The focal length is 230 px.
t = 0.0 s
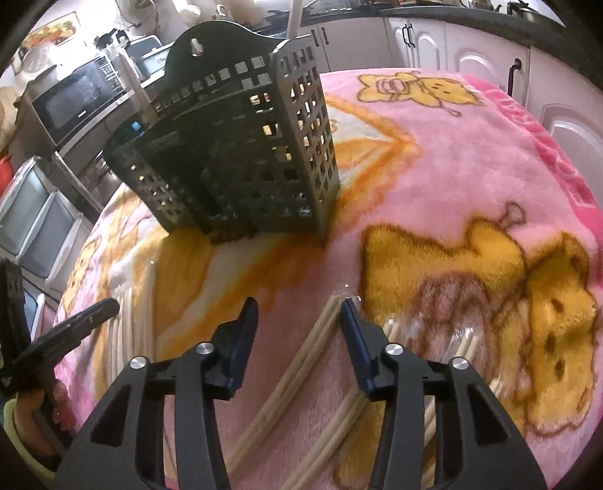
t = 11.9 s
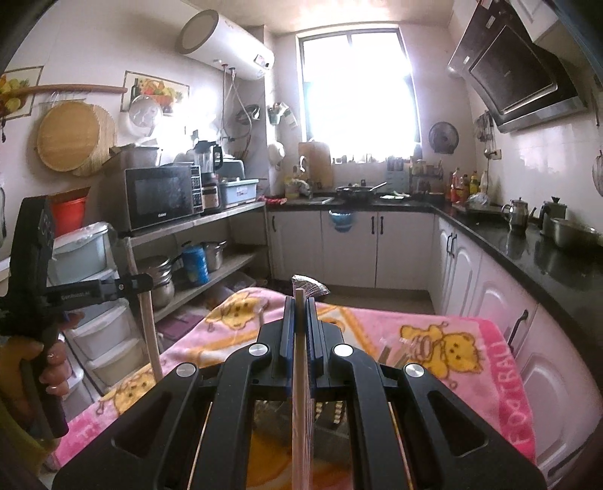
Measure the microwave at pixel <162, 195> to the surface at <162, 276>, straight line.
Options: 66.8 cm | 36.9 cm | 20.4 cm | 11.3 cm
36.9 cm
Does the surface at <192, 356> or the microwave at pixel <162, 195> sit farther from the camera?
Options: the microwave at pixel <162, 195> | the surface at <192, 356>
the microwave at pixel <162, 195>
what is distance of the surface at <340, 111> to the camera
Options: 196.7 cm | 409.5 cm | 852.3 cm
196.7 cm
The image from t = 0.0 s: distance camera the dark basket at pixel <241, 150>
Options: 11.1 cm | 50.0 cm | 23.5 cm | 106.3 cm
11.1 cm
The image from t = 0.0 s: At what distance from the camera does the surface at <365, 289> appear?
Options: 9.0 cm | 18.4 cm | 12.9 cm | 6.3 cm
12.9 cm
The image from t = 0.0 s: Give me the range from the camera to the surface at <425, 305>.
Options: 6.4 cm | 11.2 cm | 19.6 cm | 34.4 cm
11.2 cm
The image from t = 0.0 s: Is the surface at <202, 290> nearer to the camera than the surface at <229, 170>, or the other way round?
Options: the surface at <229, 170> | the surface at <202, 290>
the surface at <229, 170>
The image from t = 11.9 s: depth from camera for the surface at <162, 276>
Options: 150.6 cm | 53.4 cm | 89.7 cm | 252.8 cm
89.7 cm
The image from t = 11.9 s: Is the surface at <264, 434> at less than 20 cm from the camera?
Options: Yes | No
No
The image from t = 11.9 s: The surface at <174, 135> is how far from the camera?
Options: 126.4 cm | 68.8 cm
126.4 cm
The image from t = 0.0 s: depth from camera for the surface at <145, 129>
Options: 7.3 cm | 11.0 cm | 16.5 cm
16.5 cm
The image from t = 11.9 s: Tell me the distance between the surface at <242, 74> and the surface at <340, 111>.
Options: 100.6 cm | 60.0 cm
100.6 cm
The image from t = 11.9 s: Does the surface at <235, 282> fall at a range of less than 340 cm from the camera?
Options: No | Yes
Yes
